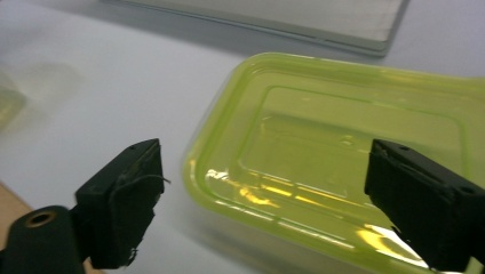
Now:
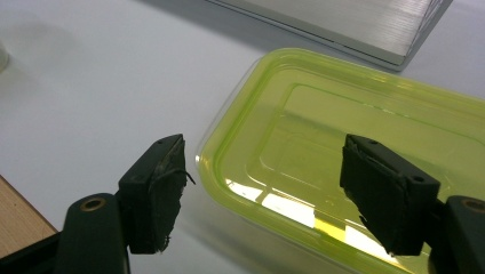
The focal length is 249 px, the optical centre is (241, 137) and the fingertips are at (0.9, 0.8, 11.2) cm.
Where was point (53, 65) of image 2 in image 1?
[60, 98]
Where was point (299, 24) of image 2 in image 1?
[279, 26]
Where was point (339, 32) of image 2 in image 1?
[318, 28]
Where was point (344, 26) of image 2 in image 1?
[323, 21]
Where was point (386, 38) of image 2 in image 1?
[365, 26]
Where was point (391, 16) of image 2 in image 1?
[369, 3]
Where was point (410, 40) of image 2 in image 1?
[389, 24]
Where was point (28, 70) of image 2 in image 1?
[40, 106]
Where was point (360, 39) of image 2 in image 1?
[340, 31]
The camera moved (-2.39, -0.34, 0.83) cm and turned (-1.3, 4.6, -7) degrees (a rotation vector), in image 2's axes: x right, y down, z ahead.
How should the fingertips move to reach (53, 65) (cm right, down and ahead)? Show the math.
In image 1: (60, 98)
Lens distortion: small
With the camera's turn undone = (60, 98) rotated by (1.3, -4.6, 7) degrees = (34, 65)
Shift in x = 34 - 53 = -19 px
Pixels from centre = 34 - 241 = -207 px
Depth = (focal length * move right - pixels from centre * move ahead) / shift = (249 * (-2.39) - (-207) * 0.83) / (-19) = (-595.11 - (-171.81)) / (-19) = -423.3 / (-19) = 22.3 cm
Right of the camera ~ -17.1 cm
Down from the camera ~ -6.5 cm
From the fingertips = (right, down, depth) - fingertips = (-17.1, -6.5, 22.3) - (0.9, 0.8, 11.2) = (-18.0, -7.3, 11.1) cm
Between the fingers? no
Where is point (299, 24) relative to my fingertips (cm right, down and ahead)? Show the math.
In image 1: (279, 26)
Lens distortion: small
With the camera's turn undone = (279, 26) rotated by (1.3, -4.6, 7) degrees = (273, 25)
Shift in x = 273 - 299 = -26 px
Pixels from centre = 273 - 241 = 32 px
Depth = (focal length * move right - pixels from centre * move ahead) / shift = (249 * (-2.39) - 32 * 0.83) / (-26) = (-595.11 - 26.56) / (-26) = -621.67 / (-26) = 23.9 cm
Right of the camera = (x - centre x) * depth / focal length = (299 - 241) * 23.9 / 249 = 5.6 cm
Down from the camera = (y - centre y) * depth / focal length = (24 - 137) * 23.9 / 249 = -10.8 cm
From the fingertips = (right, down, depth) - fingertips = (5.6, -10.8, 23.9) - (0.9, 0.8, 11.2) = (4.7, -11.6, 12.7) cm
Between the fingers? no
